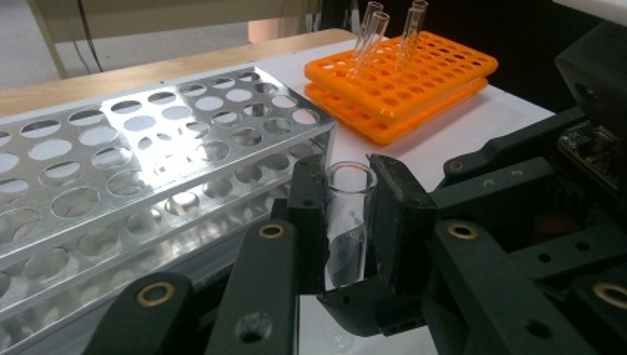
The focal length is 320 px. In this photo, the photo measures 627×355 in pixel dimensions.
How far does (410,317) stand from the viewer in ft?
0.355

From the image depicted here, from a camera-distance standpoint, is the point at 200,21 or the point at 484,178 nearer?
the point at 484,178

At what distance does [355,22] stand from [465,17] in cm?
57.7

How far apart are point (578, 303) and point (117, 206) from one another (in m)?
0.168

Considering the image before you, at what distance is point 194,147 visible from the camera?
0.185 metres

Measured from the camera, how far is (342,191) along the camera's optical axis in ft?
0.312

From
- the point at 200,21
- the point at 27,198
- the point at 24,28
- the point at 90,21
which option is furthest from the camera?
the point at 24,28

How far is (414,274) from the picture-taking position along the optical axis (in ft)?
0.271

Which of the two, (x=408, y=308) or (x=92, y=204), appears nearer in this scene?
(x=408, y=308)

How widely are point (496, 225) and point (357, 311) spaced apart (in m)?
0.063

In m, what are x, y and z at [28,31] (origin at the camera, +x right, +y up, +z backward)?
(-1.843, 0.945, -2.070)

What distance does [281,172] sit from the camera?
224mm

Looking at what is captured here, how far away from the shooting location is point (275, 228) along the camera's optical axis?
0.076 meters

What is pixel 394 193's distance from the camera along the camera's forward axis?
0.086 m

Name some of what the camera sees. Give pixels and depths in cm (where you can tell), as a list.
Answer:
- clear glass test tube (351,238)
- silver rack (150,164): 17.1 cm

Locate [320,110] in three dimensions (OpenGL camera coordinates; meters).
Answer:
(0.005, 0.048, -0.230)

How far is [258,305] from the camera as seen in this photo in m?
0.054

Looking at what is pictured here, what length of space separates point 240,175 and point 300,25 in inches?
68.90
